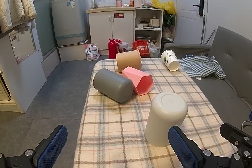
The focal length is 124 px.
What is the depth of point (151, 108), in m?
0.209
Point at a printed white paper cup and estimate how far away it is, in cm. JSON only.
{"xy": [170, 60], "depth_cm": 46.4}
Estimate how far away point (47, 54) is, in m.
1.538
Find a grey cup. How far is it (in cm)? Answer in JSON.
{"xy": [113, 85], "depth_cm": 31.9}
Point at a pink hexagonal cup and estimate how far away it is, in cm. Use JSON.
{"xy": [139, 80], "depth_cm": 33.8}
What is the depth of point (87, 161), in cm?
21.4
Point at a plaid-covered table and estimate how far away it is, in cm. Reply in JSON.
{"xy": [122, 154], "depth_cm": 22.4}
